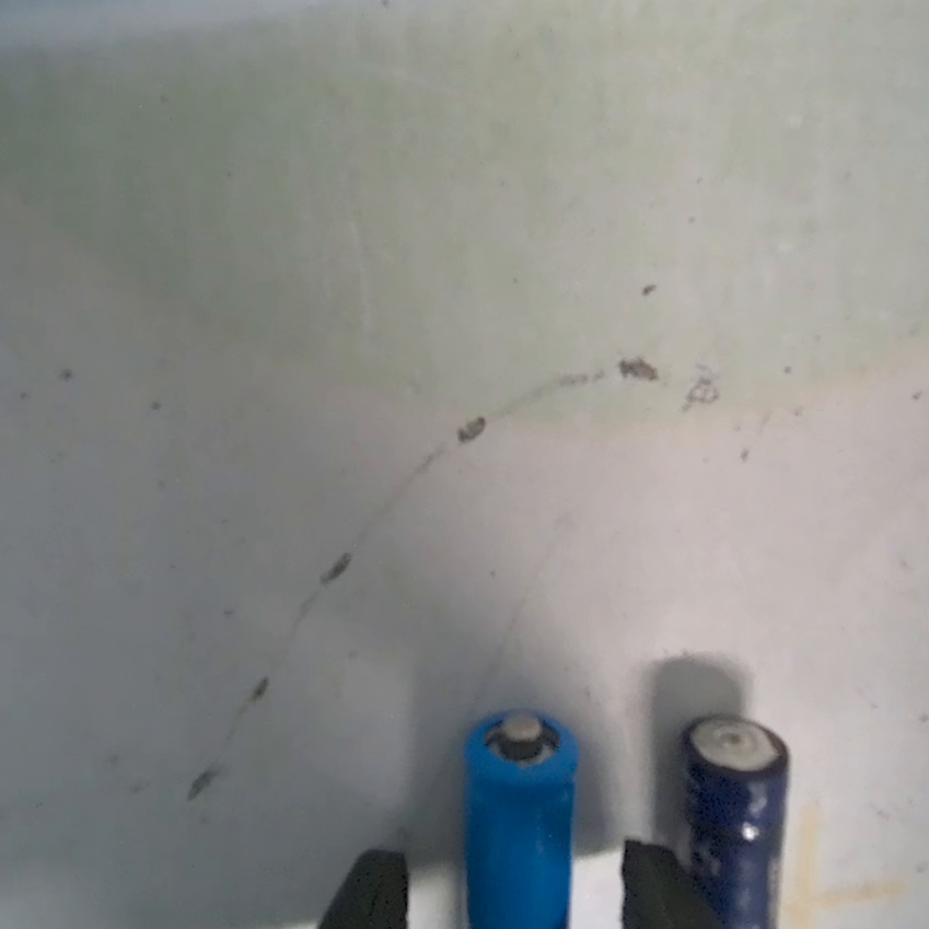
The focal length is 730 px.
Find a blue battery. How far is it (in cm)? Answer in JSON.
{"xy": [518, 753], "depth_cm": 8.8}
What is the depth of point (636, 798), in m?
0.100
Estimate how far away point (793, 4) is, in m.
0.082
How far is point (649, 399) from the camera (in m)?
0.089
